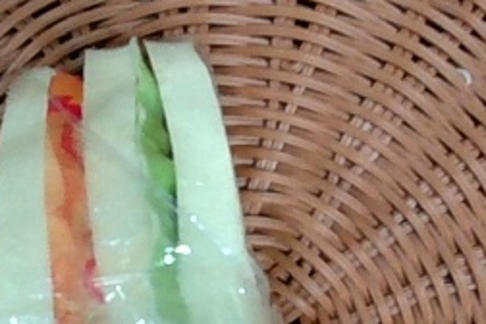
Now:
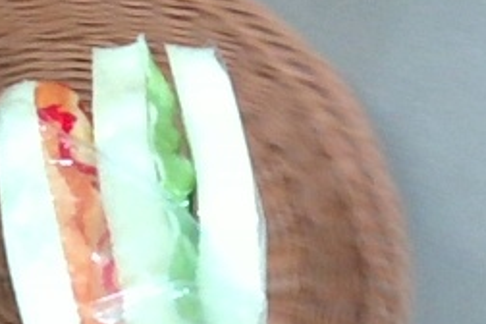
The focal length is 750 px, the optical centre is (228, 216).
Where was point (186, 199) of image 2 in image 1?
moved
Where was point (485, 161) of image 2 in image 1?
out of view
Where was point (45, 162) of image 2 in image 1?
moved
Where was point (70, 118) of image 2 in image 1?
moved
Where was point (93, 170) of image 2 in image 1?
moved
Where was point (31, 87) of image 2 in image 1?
moved
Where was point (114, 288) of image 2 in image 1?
moved
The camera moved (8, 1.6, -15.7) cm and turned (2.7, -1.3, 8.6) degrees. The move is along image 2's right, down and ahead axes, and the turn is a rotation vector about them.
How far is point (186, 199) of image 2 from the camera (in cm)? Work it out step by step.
Same point in image 1: it moved, so can't triangulate
Depth by eye ≈ 14.4 cm
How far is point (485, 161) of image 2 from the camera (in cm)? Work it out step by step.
Same point in image 1: out of view, so can't triangulate
Depth by eye ≈ 35.6 cm
